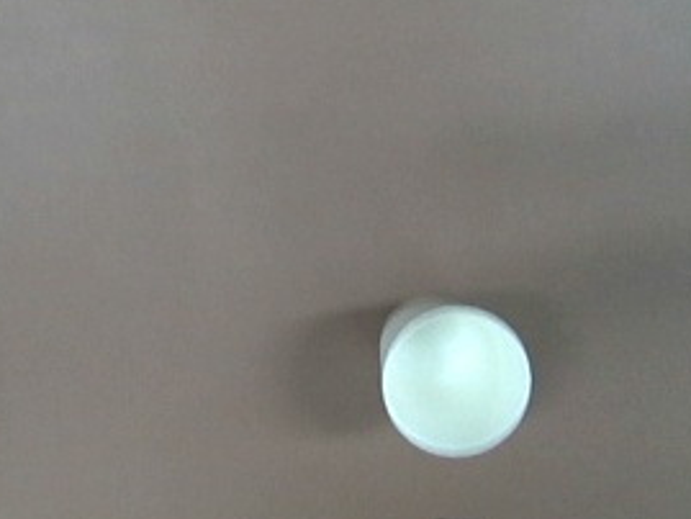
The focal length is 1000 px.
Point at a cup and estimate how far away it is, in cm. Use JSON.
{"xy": [453, 360], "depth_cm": 51.9}
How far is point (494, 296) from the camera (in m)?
0.598
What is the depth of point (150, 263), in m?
0.606
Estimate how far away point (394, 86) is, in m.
0.589
